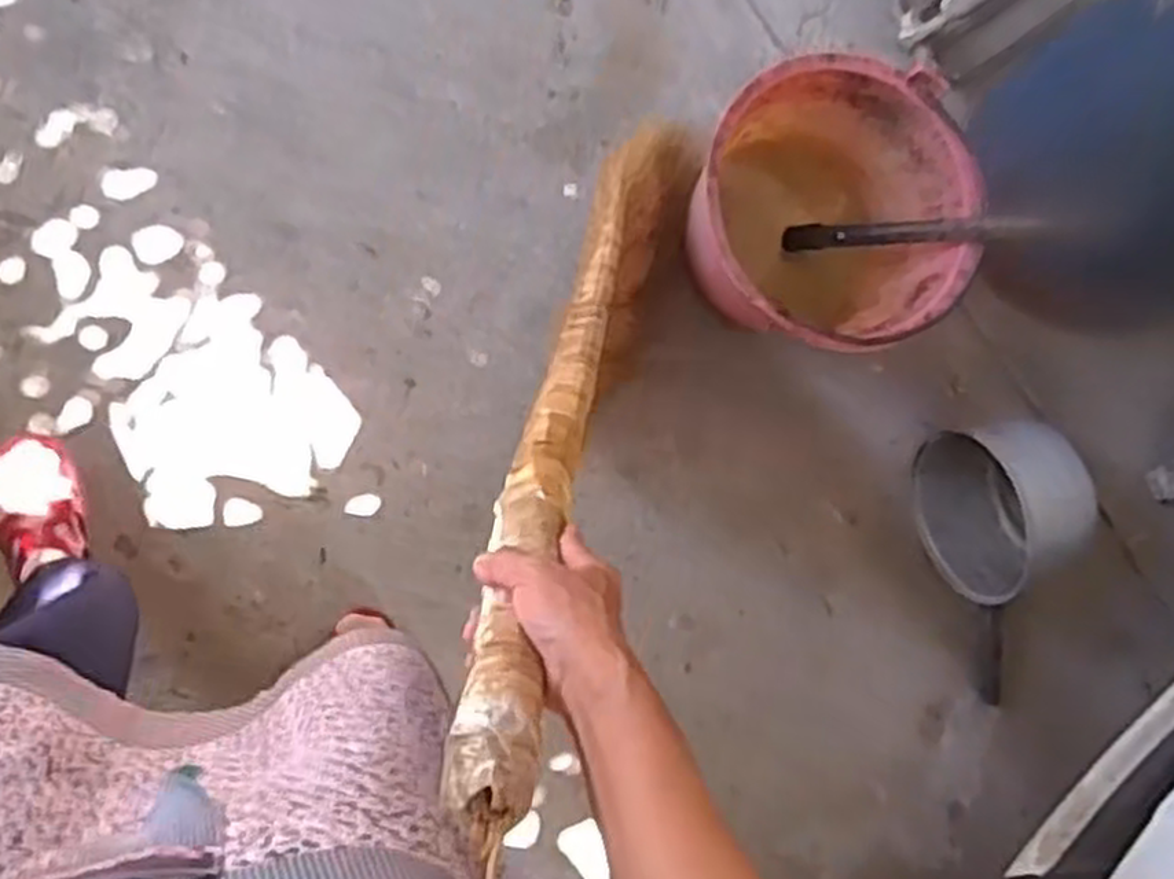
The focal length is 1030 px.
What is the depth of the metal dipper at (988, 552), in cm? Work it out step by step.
Edges: (911, 469), (998, 701)
Real size ≈ 27.7 cm
Size in the image = sqrt((998 - 911)^2 + (701 - 469)^2) = 248 px
Distance from the camera = focal length * real size / size in the image = 1030 * 27.7 / 248 = 115.0 cm
